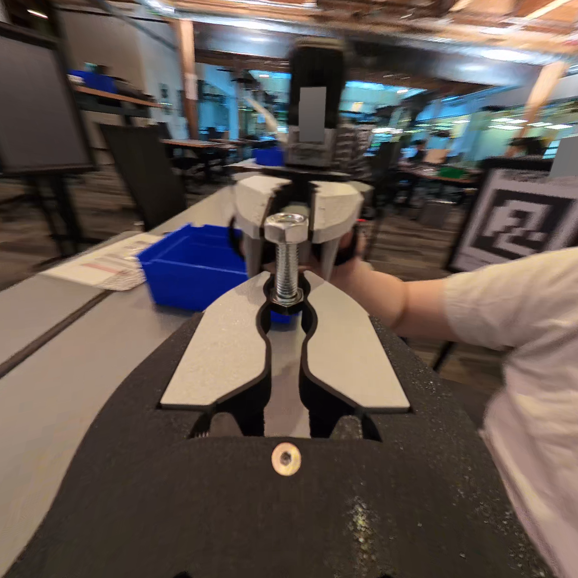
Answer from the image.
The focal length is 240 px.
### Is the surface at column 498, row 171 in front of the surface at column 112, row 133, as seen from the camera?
Yep

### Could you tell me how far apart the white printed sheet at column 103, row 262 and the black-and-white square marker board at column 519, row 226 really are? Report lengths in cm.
Around 99.1 cm

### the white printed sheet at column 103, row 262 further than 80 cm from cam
Nope

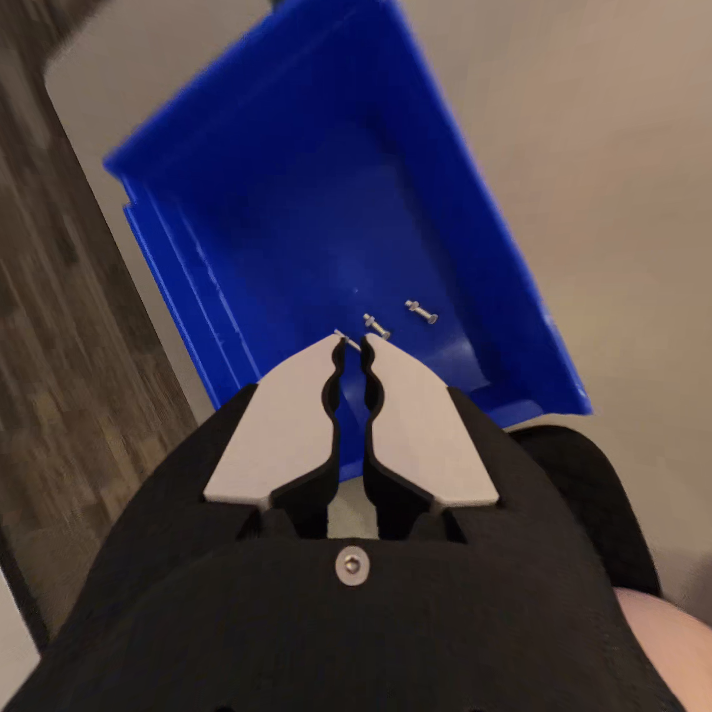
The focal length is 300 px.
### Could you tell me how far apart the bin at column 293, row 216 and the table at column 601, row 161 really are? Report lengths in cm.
Around 25.4 cm

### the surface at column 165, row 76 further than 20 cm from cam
Yep

